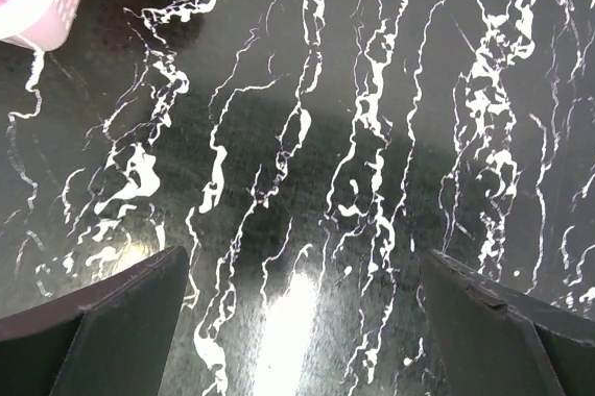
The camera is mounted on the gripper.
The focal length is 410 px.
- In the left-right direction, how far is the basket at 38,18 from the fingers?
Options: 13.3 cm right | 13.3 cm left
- 13.3 cm left
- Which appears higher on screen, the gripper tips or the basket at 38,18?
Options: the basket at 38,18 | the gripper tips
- the basket at 38,18
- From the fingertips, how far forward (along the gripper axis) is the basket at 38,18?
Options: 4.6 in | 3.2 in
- 4.6 in
